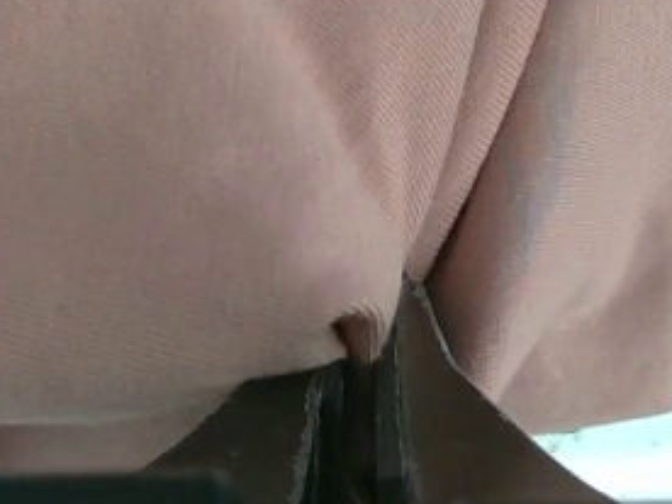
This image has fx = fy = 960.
[INFO] range delta point (570, 415) minus point (28, 23): 3.3 in
[INFO] less depth (point (188, 395) vs point (563, 164)): Point (188, 395)
[INFO] measured depth of the cloth near (188, 10): 4.3 in
[INFO] closer to camera (point (539, 234) vs point (310, 466)): Point (310, 466)
